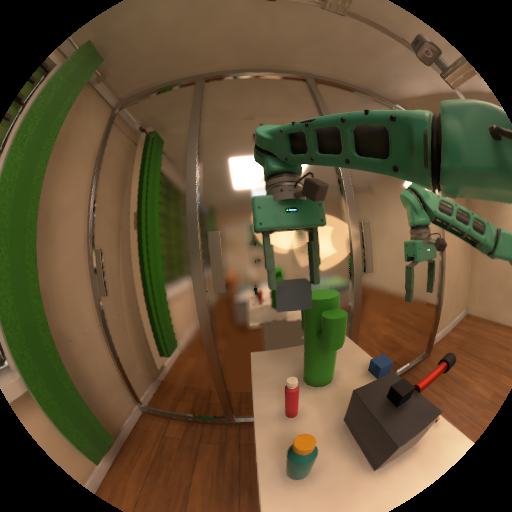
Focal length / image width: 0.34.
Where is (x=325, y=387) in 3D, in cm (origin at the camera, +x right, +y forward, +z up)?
(21.3, 39.6, -40.3)

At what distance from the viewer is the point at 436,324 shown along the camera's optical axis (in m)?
0.914

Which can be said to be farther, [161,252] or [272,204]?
[161,252]

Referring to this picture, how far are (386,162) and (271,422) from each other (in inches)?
21.35

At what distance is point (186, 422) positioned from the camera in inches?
31.87

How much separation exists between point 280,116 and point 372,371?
1.322 meters

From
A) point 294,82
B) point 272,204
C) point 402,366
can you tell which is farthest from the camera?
point 402,366

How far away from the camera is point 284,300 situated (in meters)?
0.277

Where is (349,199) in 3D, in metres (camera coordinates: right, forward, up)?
(0.513, 0.824, 0.310)

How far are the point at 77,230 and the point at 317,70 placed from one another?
2111mm

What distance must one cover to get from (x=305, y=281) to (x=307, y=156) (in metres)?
0.199

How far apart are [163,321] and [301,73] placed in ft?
6.523

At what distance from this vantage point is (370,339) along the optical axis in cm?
88.5

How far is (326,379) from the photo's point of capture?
402 millimetres

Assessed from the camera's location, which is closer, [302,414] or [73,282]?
[302,414]

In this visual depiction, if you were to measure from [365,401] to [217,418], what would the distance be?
1.225 metres

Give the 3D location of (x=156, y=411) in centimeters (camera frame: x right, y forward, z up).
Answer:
(-79.6, 82.2, -124.4)

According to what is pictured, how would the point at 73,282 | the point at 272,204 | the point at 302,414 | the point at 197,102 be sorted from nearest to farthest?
the point at 272,204
the point at 302,414
the point at 73,282
the point at 197,102

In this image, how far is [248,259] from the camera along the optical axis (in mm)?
831

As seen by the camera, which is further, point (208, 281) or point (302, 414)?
point (208, 281)

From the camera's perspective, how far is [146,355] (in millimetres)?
815

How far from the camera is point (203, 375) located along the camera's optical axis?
0.836m

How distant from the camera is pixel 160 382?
82.3 cm
